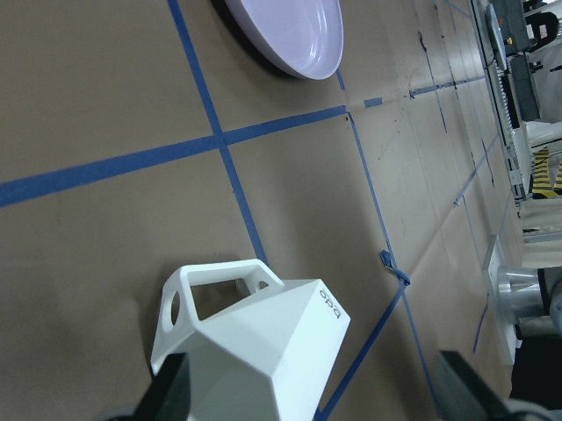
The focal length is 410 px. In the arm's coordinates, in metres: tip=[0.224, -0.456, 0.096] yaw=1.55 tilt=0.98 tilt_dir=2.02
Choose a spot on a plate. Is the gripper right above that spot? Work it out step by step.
Plate: pixel (297, 32)
Spot straight below the gripper: (238, 354)
Gap right in the image ≈ 0.136 m
Gap up in the image ≈ 0.295 m
Image right, in the arm's axes = (cos(yaw), sin(yaw)) = (cos(1.55), sin(1.55)) = (0.021, 1.000)
Image up, in the arm's axes = (-sin(yaw), cos(yaw)) = (-1.000, 0.021)
Move = gap right × image right + gap up × image up = 0.136 × (0.021, 1.000) + 0.295 × (-1.000, 0.021) = (-0.292, 0.142) m
Goal = tip + move = (0.224, -0.456) + (-0.292, 0.142) = (-0.068, -0.314) m
Distance to move = √((-0.292)² + 0.142²) = 0.325 m
Lined up (within 0.02 m)? 0.325 ≥ 0.02, so no
